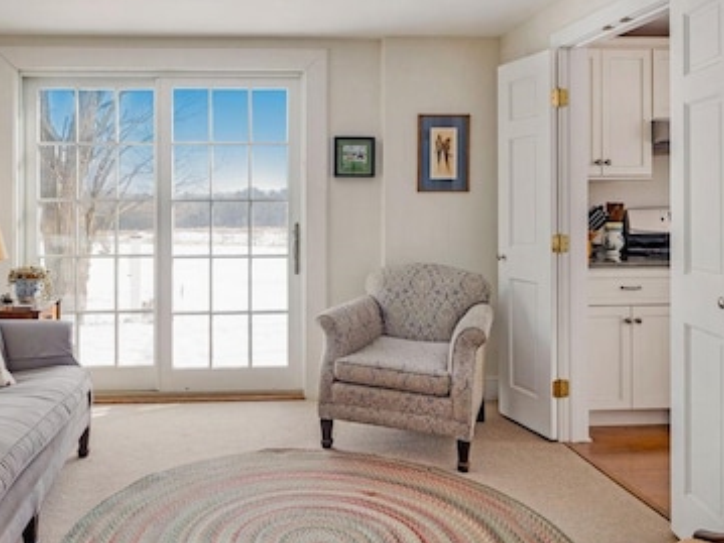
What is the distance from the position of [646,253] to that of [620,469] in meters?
1.37

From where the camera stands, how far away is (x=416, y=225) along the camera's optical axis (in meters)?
4.21

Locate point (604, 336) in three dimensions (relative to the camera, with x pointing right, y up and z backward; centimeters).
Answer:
(132, -35, -386)

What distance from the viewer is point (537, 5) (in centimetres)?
363

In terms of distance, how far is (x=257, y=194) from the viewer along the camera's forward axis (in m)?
4.22

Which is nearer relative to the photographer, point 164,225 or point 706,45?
point 706,45

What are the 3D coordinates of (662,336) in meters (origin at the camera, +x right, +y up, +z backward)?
(1.64, -0.35, -3.91)

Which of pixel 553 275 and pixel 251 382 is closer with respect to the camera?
pixel 553 275

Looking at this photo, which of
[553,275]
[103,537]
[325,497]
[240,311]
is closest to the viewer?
[103,537]

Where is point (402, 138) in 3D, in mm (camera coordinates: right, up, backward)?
(240, 844, -4180)

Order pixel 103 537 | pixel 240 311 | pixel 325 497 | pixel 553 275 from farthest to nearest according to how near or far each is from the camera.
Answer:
pixel 240 311 > pixel 553 275 > pixel 325 497 > pixel 103 537

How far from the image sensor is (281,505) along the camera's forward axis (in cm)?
270

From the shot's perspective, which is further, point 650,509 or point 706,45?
point 650,509

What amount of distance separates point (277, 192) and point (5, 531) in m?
2.74

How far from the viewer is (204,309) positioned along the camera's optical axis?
420 centimetres

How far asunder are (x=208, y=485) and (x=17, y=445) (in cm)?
102

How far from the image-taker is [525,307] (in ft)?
12.5

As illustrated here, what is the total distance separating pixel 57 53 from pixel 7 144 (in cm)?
65

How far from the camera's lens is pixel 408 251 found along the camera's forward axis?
4.20 metres

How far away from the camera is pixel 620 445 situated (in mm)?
3660

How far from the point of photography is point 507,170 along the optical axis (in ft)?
12.8

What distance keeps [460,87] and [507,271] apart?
3.96ft

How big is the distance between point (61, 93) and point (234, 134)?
1.15 meters
